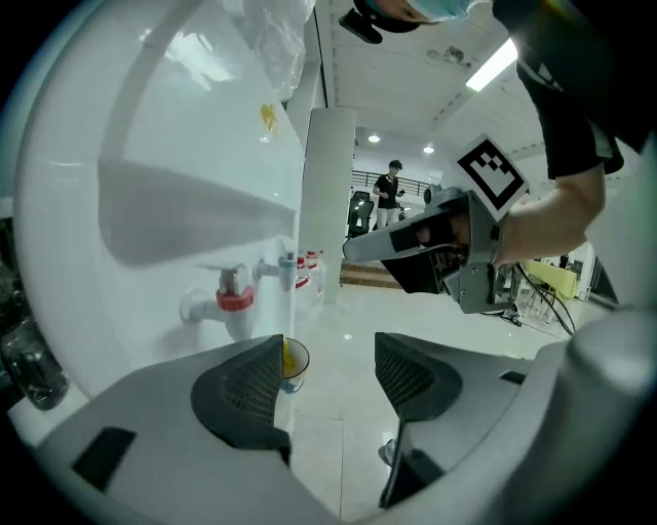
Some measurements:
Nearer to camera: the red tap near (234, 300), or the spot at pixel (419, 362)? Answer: The spot at pixel (419, 362).
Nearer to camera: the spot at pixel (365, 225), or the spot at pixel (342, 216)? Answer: The spot at pixel (342, 216).
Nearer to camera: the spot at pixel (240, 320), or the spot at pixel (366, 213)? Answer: The spot at pixel (240, 320).
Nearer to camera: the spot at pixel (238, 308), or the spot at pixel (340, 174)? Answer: The spot at pixel (238, 308).
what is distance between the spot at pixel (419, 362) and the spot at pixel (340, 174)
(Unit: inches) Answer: 57 inches.
